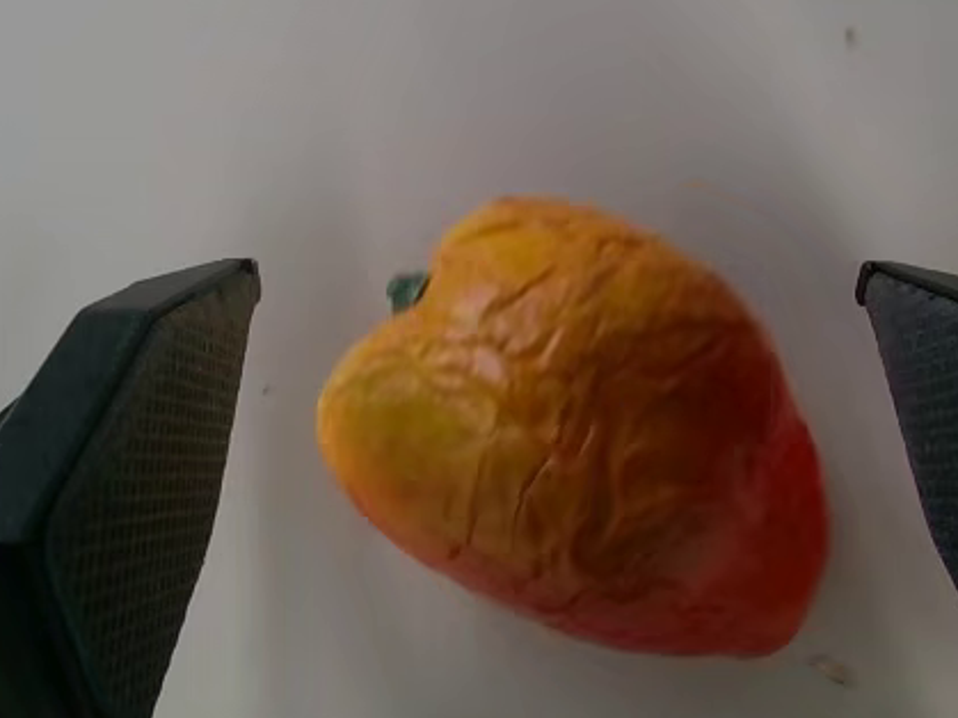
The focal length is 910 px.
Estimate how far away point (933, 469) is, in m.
0.087
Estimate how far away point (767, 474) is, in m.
0.106
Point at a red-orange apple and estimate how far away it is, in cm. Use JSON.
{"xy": [579, 453], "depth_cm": 9.7}
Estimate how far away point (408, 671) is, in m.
0.117
